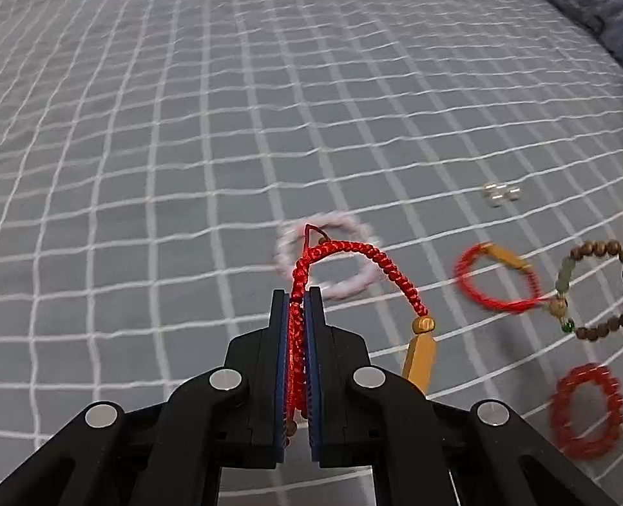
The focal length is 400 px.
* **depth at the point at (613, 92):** 46 cm.
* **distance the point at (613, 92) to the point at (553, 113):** 21 cm.
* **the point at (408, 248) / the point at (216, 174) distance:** 17 cm.
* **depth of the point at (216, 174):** 32 cm.
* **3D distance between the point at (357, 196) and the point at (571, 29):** 71 cm.
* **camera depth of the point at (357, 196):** 31 cm.
